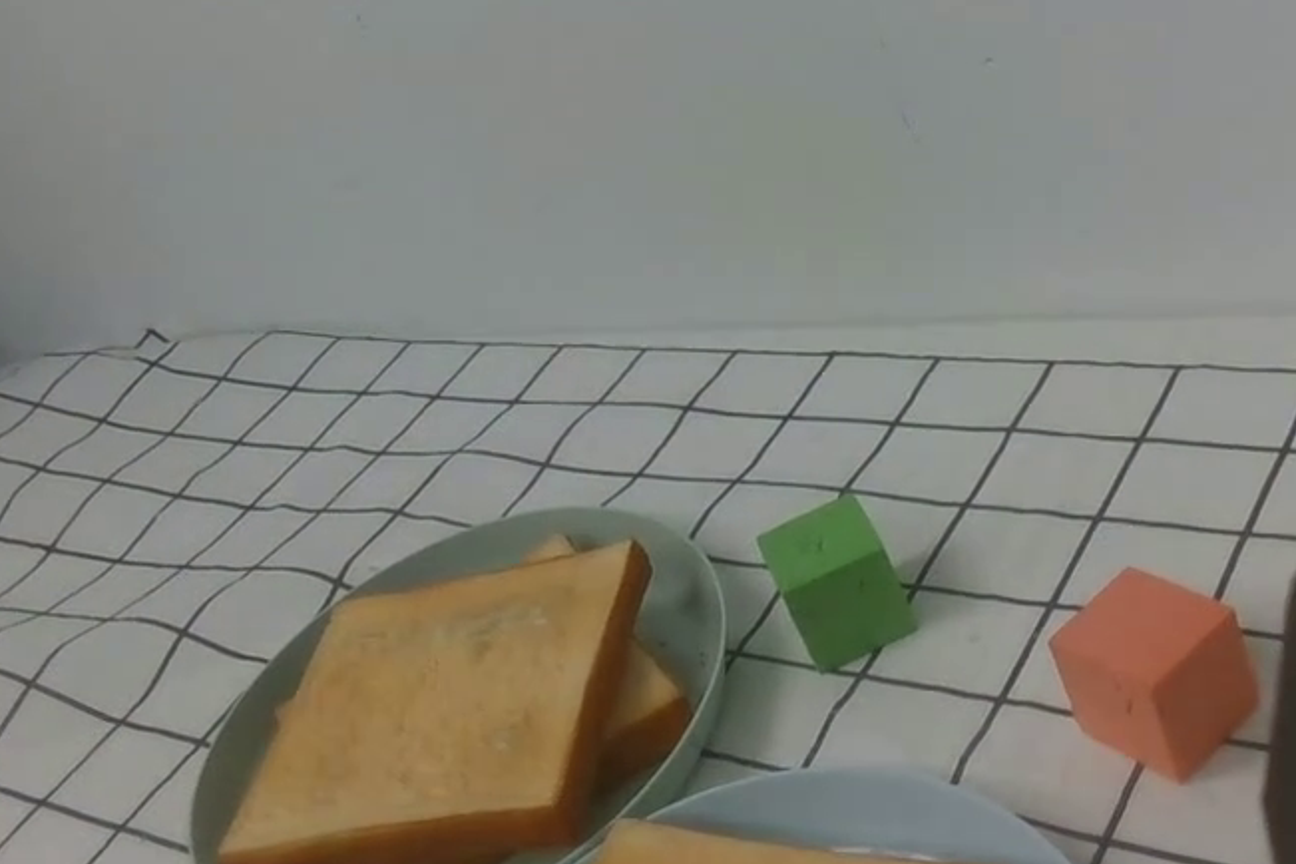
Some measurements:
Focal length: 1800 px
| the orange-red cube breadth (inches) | 2.0 |
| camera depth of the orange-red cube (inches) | 18.5 |
